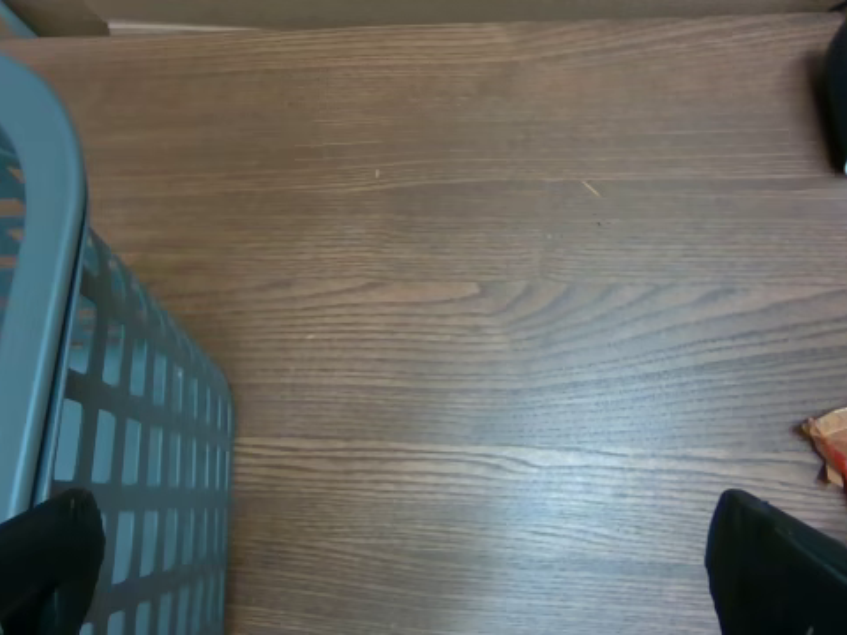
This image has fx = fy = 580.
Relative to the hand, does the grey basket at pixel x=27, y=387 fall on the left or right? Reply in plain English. Horizontally, the grey basket at pixel x=27, y=387 is offset from the gripper to the left.
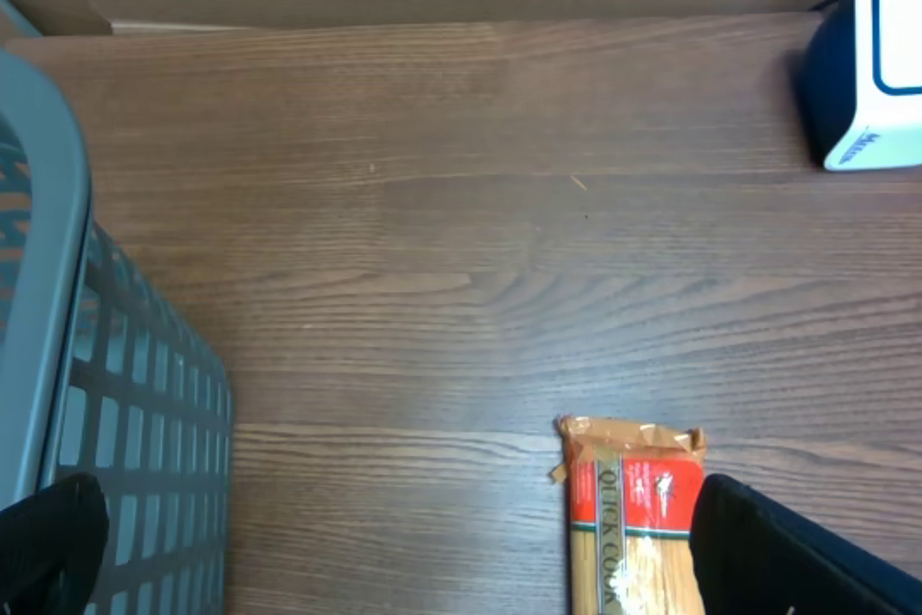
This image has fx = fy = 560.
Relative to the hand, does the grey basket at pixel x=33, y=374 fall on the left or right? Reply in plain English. Horizontally, the grey basket at pixel x=33, y=374 is offset from the gripper to the left.
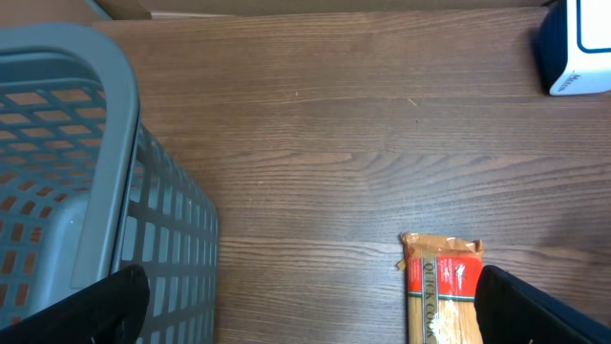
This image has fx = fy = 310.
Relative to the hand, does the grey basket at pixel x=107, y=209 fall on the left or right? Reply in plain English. Horizontally, the grey basket at pixel x=107, y=209 is offset from the gripper to the left.
